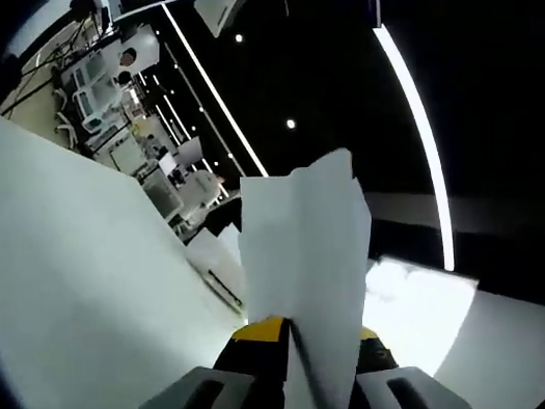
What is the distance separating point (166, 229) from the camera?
858 mm

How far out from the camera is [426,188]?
212.6 centimetres

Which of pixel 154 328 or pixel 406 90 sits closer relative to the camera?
pixel 154 328

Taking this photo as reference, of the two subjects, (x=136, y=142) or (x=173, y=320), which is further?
(x=136, y=142)

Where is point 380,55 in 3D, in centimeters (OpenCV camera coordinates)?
(101.1, -152.7, 162.3)

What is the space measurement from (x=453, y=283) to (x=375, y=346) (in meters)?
3.24

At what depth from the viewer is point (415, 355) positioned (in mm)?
1644

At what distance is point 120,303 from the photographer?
16.1 centimetres

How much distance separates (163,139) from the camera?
615.4 centimetres

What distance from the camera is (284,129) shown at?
11.470 ft

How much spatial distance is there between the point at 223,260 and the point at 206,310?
390 mm

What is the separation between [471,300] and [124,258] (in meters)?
3.21

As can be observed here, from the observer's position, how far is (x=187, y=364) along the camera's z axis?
173 mm

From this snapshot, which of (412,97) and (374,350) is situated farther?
(412,97)

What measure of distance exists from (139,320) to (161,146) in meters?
7.10

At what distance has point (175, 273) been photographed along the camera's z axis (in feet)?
1.58

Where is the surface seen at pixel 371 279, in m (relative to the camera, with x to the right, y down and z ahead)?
(1.533, 1.181, 3.051)

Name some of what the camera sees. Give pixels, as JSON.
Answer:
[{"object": "papers", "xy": [302, 247]}, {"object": "white table", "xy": [74, 310]}]
